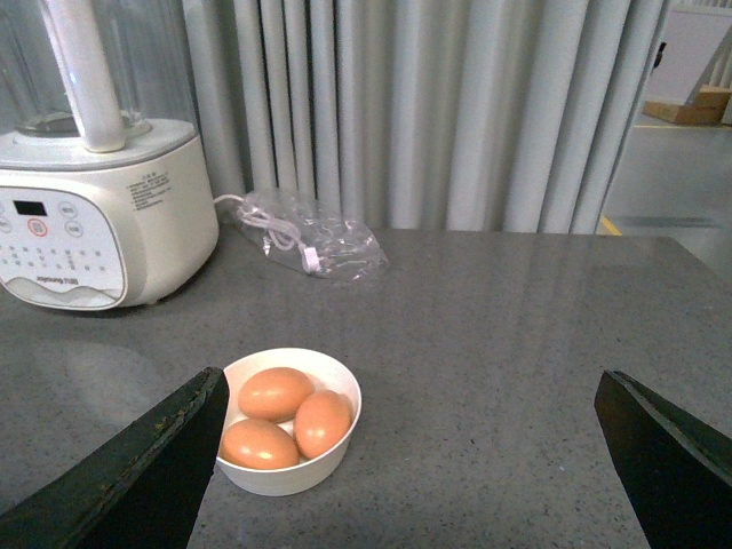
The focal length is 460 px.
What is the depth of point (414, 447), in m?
0.354
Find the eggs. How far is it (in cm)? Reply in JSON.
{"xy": [275, 391], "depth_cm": 35.1}
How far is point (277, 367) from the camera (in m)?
0.371
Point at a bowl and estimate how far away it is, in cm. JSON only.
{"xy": [286, 477], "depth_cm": 29.3}
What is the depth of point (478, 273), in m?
0.603
